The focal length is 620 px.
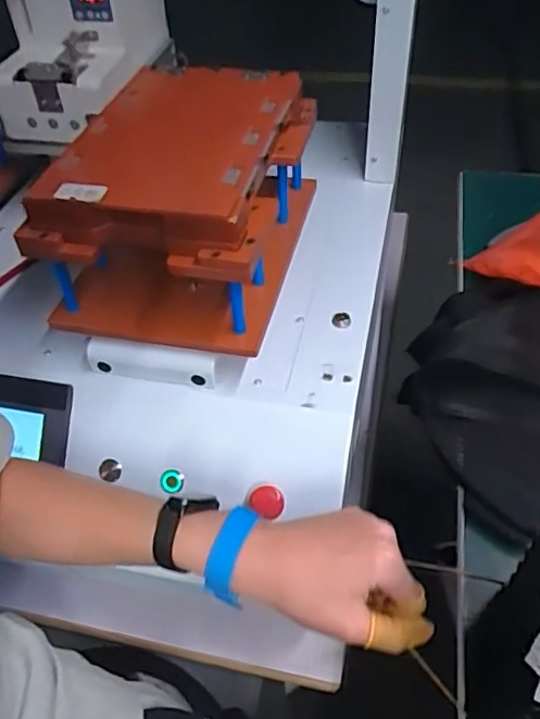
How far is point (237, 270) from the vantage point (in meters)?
0.451

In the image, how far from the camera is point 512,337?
495 mm

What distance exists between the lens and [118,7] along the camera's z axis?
0.660 m

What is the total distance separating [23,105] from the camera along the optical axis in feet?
2.129

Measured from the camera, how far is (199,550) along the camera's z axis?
1.355 feet

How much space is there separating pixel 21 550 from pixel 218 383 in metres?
0.207

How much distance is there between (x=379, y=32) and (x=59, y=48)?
13.31 inches

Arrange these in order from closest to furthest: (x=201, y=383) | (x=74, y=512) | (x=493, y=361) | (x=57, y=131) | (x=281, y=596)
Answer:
(x=281, y=596) < (x=74, y=512) < (x=493, y=361) < (x=201, y=383) < (x=57, y=131)

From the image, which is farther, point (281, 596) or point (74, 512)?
point (74, 512)

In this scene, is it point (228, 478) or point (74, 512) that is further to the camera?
point (228, 478)

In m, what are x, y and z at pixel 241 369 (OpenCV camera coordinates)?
(-0.025, 0.009, 0.555)

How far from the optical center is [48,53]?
25.96 inches

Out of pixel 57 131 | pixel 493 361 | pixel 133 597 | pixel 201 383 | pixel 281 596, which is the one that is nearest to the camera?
pixel 281 596

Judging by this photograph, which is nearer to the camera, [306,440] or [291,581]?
[291,581]

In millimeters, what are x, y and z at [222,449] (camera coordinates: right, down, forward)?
(-42, 80, 546)

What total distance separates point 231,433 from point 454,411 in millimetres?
190

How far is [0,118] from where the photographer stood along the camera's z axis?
676mm

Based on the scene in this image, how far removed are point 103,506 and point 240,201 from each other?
24.3cm

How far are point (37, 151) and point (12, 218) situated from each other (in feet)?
0.339

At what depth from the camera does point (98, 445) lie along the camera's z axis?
56.2 cm

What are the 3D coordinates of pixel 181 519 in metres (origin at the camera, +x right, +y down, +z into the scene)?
(-0.060, 0.110, 0.421)

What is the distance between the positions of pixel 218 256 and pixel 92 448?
23.0cm

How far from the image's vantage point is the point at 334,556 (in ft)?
1.284
